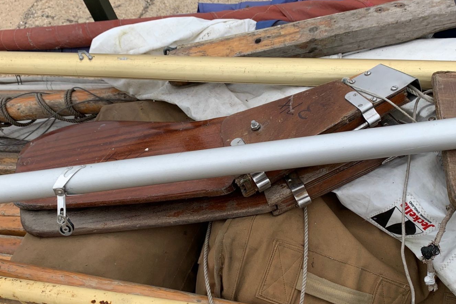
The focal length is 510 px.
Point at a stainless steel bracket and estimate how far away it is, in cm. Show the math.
Location: (376, 90)
Opposite edges: (354, 106), (399, 71)
Apparent size = √((399 − 354)² + (106 − 71)²) = 57 px
Actual size ≈ 11.9 cm
Distance = focal length × actual size / apparent size = 510 × 11.9 / 57 = 106.5 cm
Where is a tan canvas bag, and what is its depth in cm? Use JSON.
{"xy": [331, 284], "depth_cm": 103.6}
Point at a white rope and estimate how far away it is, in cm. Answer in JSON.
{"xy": [302, 295], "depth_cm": 102.0}
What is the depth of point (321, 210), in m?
1.101
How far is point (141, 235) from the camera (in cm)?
115.1
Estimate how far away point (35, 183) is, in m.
0.969
